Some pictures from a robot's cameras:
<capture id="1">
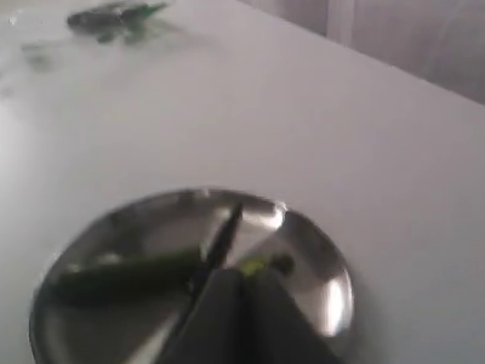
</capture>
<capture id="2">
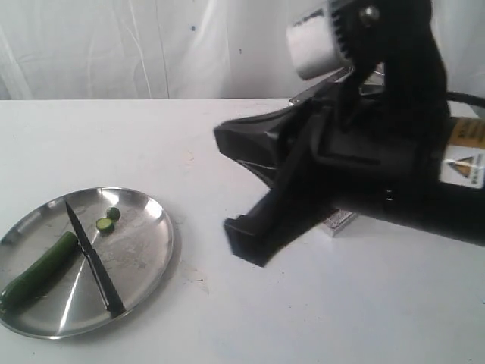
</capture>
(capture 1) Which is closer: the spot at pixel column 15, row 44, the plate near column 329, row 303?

the plate near column 329, row 303

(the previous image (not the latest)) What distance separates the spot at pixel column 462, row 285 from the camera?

about 20.5 in

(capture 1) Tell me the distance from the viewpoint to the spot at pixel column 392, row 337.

about 18.8 in

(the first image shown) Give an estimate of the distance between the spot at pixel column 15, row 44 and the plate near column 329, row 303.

about 26.0 in

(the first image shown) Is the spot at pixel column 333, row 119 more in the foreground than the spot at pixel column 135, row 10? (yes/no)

yes

